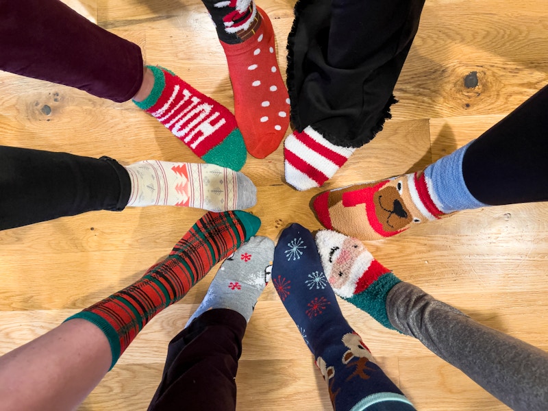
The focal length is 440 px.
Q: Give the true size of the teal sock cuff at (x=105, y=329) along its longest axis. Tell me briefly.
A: About 7.4 centimeters, I think.
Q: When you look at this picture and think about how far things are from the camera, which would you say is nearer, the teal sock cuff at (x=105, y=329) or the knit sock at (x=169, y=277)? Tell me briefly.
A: the teal sock cuff
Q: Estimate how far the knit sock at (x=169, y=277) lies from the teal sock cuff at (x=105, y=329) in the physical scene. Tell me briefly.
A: Roughly 17.9 centimeters in a straight line.
